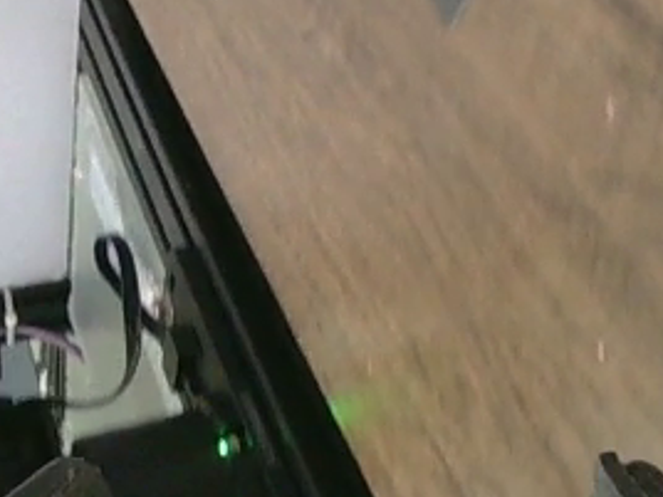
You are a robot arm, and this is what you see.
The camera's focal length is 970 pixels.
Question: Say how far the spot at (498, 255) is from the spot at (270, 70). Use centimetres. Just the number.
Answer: 13.0

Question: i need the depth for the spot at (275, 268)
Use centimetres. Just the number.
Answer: 34.4

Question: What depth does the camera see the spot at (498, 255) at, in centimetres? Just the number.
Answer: 21.7

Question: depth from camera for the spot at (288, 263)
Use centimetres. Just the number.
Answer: 33.1

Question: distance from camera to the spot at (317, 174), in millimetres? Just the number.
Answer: 298

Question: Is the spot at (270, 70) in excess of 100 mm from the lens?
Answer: yes

